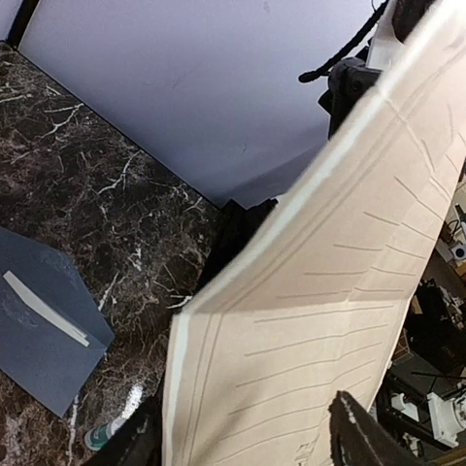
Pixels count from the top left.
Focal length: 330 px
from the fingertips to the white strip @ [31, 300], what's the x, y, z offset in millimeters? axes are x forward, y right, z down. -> (239, -246, 23)
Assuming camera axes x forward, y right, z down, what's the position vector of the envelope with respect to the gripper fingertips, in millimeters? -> (226, -266, 12)
